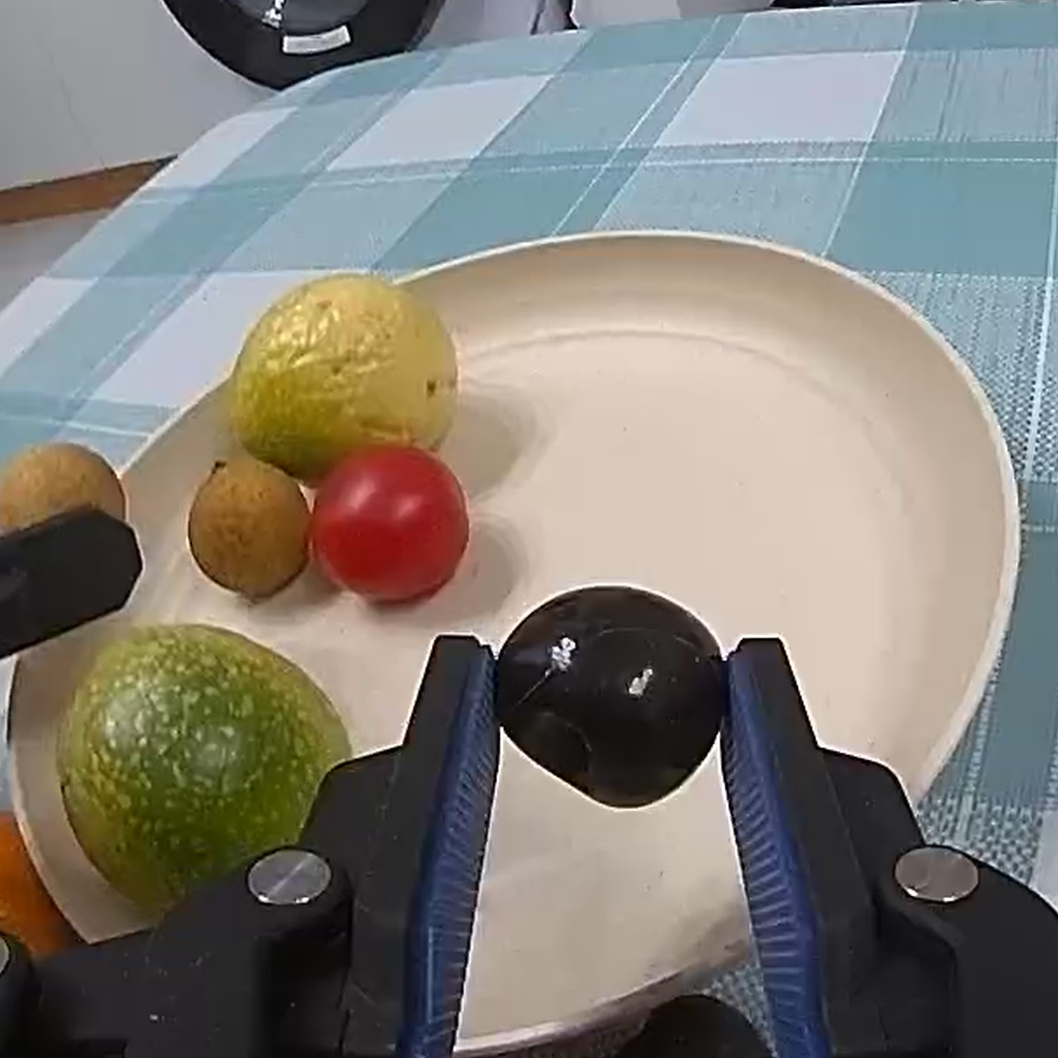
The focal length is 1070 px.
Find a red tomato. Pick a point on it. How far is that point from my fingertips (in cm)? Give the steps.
Where the fingertips would meet: pixel (614, 713), depth ≈ 12.9 cm
Red tomato: pixel (394, 504), depth ≈ 20.2 cm
Ahead = object depth − fingertip depth = 20.2 − 12.9 = 7.3 cm
Right of the fingertips ≈ -4.1 cm
Down from the fingertips ≈ -2.0 cm
Distance = √(ahead² + right² + down²) = √(7.3² + (-4.1)² + (-2.0)²) = 8.6 cm
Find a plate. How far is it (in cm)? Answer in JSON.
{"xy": [743, 433], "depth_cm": 22.6}
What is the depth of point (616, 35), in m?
0.464
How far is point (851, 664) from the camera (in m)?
0.175
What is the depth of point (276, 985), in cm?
6.9
